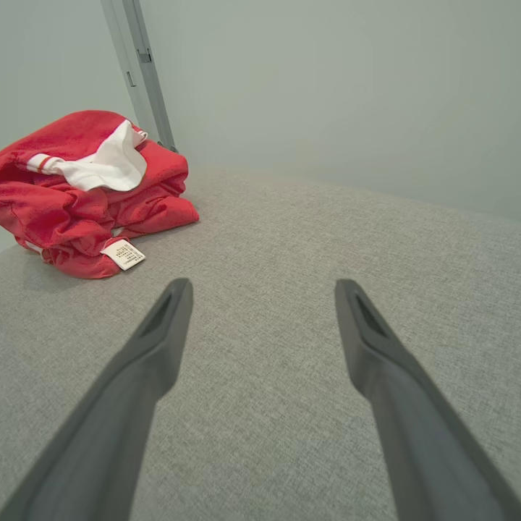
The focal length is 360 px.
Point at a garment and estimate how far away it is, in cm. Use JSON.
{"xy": [76, 189], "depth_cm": 32.2}
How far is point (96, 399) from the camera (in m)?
0.068
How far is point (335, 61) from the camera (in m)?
0.646
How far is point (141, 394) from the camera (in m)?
0.073
